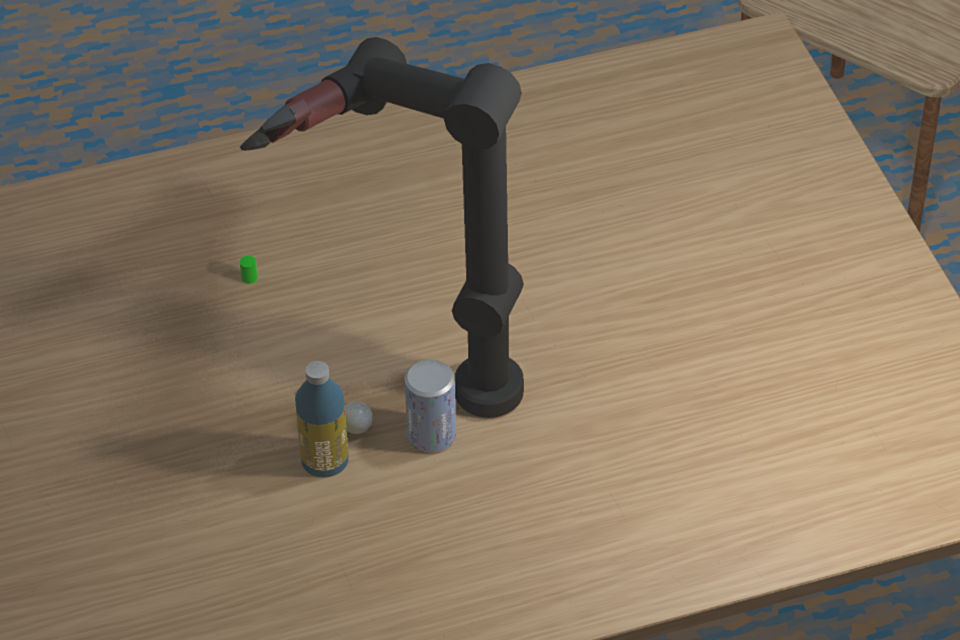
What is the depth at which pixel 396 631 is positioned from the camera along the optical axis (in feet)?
10.694

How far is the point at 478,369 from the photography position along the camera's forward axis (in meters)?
3.456

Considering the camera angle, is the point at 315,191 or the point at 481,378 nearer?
the point at 481,378

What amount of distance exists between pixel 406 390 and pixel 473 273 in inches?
7.45

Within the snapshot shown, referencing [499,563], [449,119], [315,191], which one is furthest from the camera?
[315,191]

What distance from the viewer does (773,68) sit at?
397.3 centimetres

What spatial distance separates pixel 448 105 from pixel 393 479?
0.549 metres

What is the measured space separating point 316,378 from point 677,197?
0.735 meters

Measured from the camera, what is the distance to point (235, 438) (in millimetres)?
3479

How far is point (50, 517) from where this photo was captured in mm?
3391

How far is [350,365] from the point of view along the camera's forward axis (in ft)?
11.702

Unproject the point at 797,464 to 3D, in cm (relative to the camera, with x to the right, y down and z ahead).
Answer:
(42.4, 19.3, 343.7)

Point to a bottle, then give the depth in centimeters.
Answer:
(321, 423), 335.0 centimeters

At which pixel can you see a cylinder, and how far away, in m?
[248,269], 3.653 m

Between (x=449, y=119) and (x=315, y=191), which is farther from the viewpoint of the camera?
(x=315, y=191)

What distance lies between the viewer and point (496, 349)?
3.425m

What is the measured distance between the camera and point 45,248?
372.8 centimetres

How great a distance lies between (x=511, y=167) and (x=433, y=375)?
0.545 meters

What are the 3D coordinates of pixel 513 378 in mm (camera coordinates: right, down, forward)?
(46, 80, 3500)
